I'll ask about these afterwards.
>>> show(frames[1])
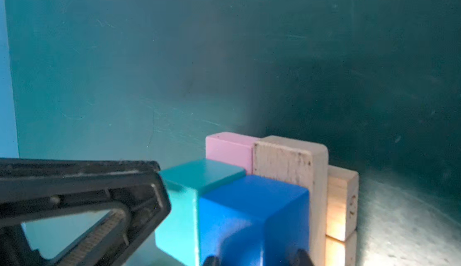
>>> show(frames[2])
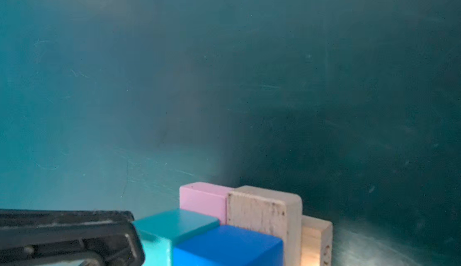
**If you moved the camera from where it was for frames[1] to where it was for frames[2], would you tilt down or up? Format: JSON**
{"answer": "up"}

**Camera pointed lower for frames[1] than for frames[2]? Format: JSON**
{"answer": "yes"}

